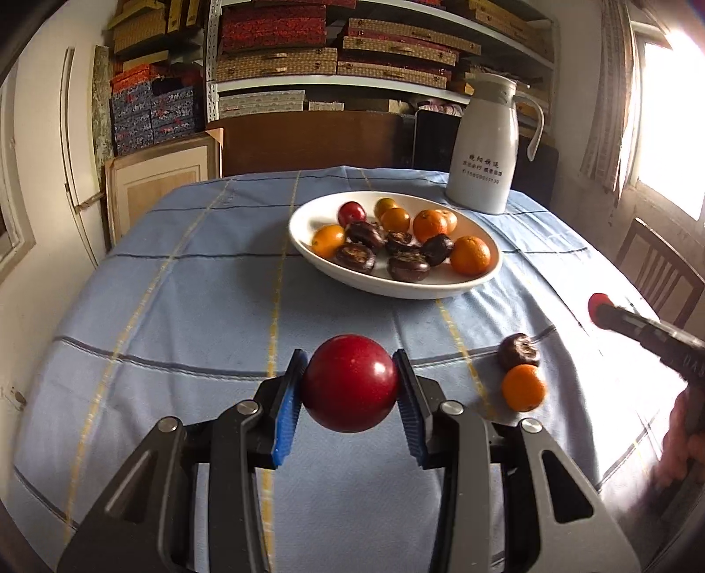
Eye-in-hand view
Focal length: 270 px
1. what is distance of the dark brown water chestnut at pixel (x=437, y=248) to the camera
273 millimeters
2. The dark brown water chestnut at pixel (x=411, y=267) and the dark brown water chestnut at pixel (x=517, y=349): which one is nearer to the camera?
The dark brown water chestnut at pixel (x=517, y=349)
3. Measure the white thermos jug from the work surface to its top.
270 millimeters
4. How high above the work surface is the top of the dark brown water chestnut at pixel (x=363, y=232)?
44 millimeters
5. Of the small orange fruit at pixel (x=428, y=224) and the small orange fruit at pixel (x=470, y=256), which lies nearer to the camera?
The small orange fruit at pixel (x=470, y=256)
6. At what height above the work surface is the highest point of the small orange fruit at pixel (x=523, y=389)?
32 millimeters
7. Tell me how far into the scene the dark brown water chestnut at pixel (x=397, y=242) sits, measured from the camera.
293 millimeters
